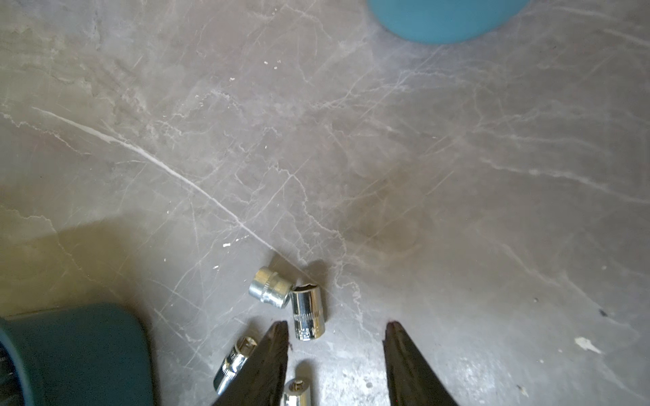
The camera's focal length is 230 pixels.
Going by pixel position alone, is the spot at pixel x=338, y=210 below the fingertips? No.
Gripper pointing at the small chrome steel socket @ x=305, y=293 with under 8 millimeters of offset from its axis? No
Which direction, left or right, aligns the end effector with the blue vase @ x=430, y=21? In this image, the blue vase @ x=430, y=21 sits on the gripper's right.
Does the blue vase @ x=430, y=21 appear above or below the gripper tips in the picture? The blue vase @ x=430, y=21 appears above the gripper tips in the picture.
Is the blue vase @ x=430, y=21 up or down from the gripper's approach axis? In the gripper frame, the vertical direction toward the blue vase @ x=430, y=21 is up.
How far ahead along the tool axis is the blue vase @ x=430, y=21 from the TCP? Counting only the direction the gripper points, the blue vase @ x=430, y=21 is ahead of the jaw tips by 8.0 centimeters.
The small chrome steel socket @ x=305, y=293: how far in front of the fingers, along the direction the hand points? The remaining forward travel before the fingers are even with the small chrome steel socket @ x=305, y=293 is 3.4 centimeters.
